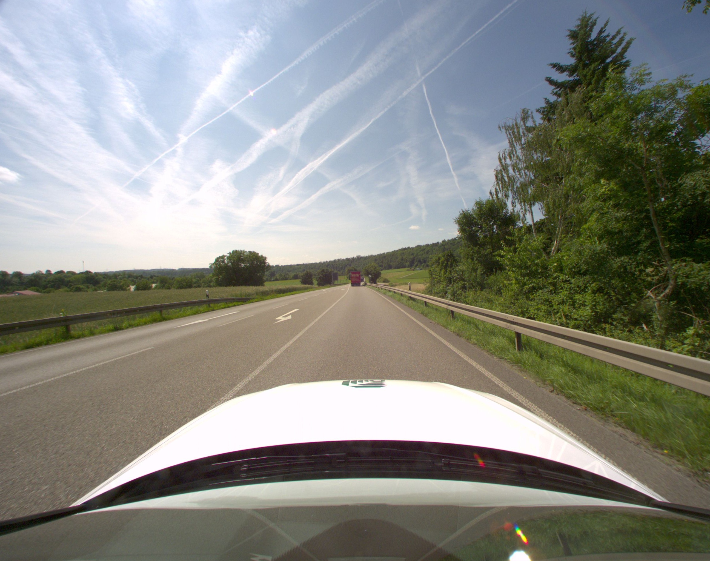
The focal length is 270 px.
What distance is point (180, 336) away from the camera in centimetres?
821

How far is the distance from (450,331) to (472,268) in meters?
13.6

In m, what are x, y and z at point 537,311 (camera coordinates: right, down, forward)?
(6.82, 1.22, 10.21)

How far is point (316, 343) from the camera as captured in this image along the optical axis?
259 inches

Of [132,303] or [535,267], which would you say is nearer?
[535,267]

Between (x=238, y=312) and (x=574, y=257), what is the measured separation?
49.2 ft

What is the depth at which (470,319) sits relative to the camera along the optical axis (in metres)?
8.61

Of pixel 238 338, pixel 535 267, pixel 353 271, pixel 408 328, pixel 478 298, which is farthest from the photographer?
pixel 353 271

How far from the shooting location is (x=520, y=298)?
462 inches

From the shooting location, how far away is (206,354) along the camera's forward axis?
578cm

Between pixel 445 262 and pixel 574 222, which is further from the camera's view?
pixel 445 262

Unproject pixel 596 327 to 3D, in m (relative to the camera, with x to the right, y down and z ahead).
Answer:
(7.00, 1.41, 7.86)

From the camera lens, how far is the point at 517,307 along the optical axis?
11.4 m

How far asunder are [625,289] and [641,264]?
91cm

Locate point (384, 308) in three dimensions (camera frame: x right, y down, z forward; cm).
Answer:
(131, 156, 1432)

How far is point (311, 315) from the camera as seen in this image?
39.0 feet

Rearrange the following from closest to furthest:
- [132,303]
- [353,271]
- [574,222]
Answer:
[574,222] → [132,303] → [353,271]

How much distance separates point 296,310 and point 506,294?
1059 cm

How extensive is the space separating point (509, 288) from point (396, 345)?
886 centimetres

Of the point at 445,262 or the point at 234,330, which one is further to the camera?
the point at 445,262

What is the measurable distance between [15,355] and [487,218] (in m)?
31.0

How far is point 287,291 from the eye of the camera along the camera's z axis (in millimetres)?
40102

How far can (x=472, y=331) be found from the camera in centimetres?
709
